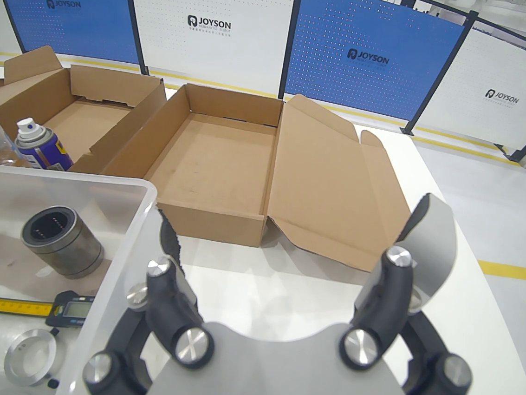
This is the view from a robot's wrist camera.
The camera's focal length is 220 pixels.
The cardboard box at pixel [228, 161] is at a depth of 42 cm.
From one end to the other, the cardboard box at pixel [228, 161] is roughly 48 cm.
